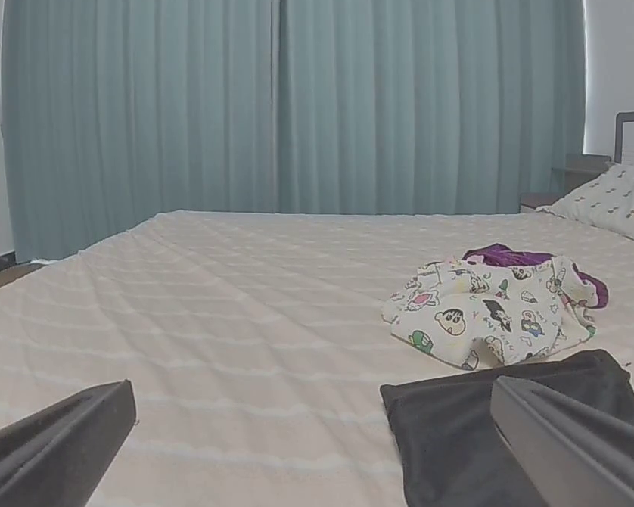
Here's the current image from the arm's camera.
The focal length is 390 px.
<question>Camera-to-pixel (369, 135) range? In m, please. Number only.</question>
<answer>1.81</answer>
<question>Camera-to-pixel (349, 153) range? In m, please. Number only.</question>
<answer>1.84</answer>
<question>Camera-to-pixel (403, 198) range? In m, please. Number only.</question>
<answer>1.89</answer>
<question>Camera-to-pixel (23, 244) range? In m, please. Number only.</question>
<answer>2.03</answer>
